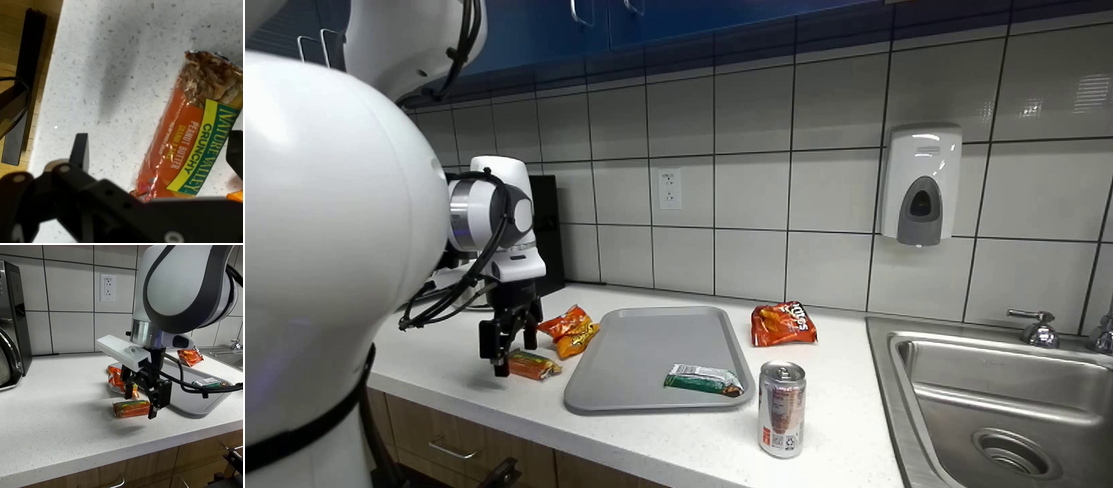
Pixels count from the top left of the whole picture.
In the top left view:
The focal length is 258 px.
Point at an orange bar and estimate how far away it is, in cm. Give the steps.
Location: (188, 130)
Endpoints: (160, 119), (223, 144)
Span in pixels = √((223 - 160)² + (144 - 119)²) = 68 px
Physical span ≈ 4.3 cm
Distance from the camera = focal length · physical span / span in pixels = 258 · 4.3 / 68 = 16.3 cm
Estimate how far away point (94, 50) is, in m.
0.173
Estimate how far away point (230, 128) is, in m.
0.166
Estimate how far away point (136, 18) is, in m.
0.168
